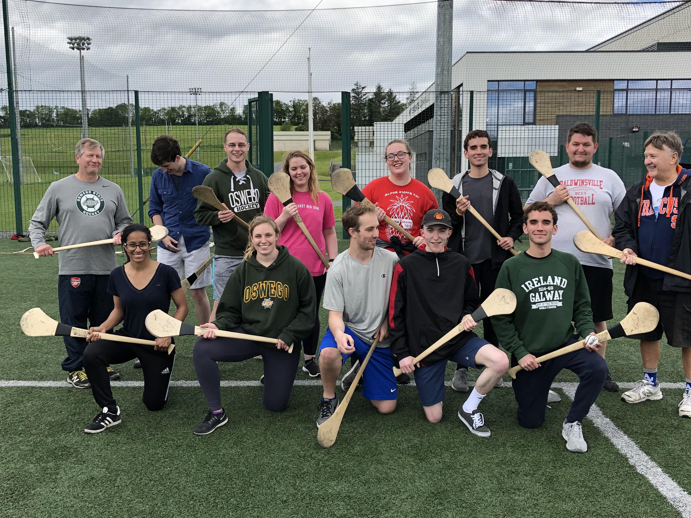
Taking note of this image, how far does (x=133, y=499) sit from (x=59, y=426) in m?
1.12

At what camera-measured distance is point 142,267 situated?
4094 mm

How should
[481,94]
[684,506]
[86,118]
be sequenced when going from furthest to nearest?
[481,94] > [86,118] > [684,506]

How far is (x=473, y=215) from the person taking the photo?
4.35 metres

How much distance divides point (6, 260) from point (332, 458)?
8.25 m

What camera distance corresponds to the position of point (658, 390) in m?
4.15

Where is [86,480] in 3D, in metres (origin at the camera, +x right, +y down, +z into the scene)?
(-1.31, 1.12, 3.09)

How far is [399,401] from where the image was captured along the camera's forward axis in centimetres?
419

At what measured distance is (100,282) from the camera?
14.9ft

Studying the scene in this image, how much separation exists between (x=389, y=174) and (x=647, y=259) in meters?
2.19

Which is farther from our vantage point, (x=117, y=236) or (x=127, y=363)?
(x=127, y=363)

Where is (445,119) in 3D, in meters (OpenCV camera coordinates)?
(1.71, -2.40, 10.62)

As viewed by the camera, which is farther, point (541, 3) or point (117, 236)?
point (541, 3)

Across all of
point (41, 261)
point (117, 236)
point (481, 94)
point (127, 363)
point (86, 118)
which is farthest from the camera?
point (481, 94)

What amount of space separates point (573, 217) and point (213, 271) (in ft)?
8.99

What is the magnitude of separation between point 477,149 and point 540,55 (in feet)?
104

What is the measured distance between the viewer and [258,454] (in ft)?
11.0

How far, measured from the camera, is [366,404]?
13.5ft

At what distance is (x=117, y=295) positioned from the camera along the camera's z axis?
13.2ft

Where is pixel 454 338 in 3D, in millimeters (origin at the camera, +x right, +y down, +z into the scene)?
(676, 494, 3791)

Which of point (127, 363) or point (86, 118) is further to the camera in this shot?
point (86, 118)

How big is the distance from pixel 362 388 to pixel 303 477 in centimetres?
111

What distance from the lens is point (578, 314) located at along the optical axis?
12.3 ft
